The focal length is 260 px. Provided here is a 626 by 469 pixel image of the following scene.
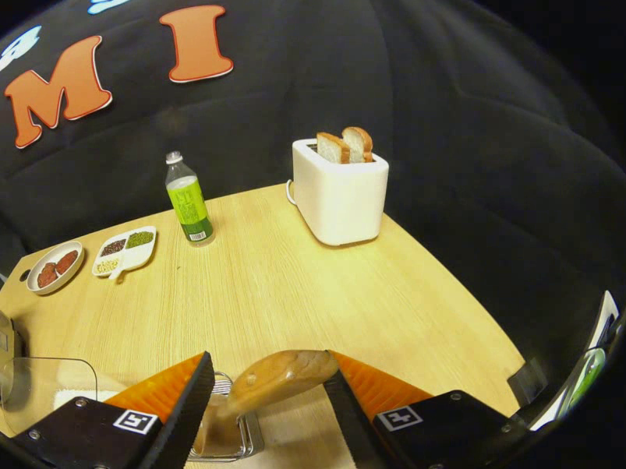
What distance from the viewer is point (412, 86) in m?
0.614

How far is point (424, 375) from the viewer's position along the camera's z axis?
0.242 metres

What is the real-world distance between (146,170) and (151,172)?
0.017 m

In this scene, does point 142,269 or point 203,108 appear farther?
point 203,108

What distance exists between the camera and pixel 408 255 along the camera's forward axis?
0.445 m

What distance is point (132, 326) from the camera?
0.989 feet

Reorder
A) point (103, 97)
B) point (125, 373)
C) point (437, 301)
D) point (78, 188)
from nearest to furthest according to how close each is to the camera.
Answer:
point (125, 373) < point (437, 301) < point (103, 97) < point (78, 188)

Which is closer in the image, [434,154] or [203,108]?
[203,108]

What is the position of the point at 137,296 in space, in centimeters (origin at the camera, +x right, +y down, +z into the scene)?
(-31.5, 12.8, 36.0)

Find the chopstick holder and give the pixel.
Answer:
(227, 436)

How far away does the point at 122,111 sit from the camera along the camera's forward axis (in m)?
0.448

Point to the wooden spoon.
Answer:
[277,378]

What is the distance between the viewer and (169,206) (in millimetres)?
697

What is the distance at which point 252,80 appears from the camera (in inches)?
21.78

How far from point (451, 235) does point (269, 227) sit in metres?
0.563

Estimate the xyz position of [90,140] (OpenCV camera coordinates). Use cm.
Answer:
(-60.2, -32.5, 44.6)

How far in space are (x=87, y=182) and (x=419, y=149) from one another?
1.042 m

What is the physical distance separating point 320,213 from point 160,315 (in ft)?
1.093

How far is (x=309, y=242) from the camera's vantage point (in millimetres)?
492
